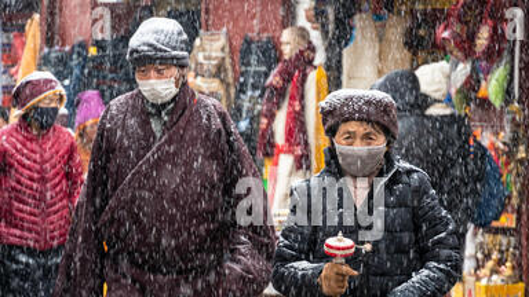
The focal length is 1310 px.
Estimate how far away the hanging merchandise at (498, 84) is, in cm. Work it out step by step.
Edges: (505, 59), (495, 107)
Actual span: about 39.4 cm
Apparent span = sqrt((505 - 495)^2 + (107 - 59)^2) = 49 px
Distance = focal length * actual span / apparent span = 1310 * 39.4 / 49 = 1053.3 cm
